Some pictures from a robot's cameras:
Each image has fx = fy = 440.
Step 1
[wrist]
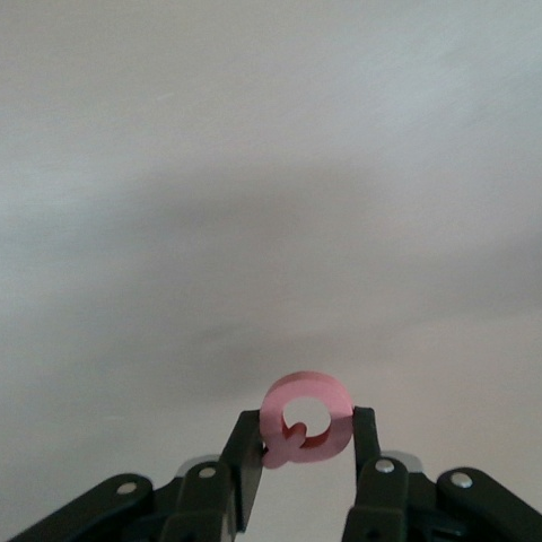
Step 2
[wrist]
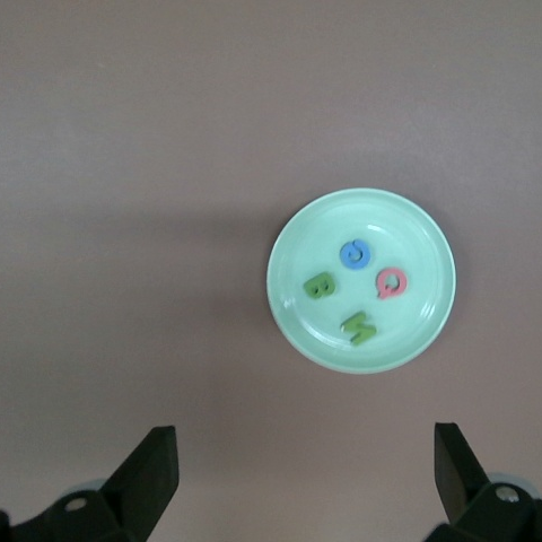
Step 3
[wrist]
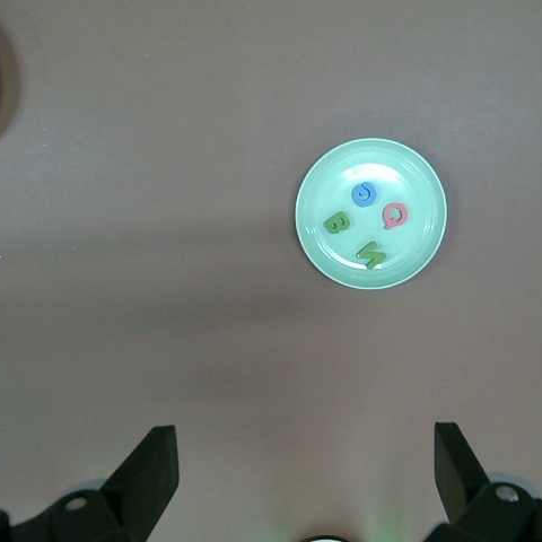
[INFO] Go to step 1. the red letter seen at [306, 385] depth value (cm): 14
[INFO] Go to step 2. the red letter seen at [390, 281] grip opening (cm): 3
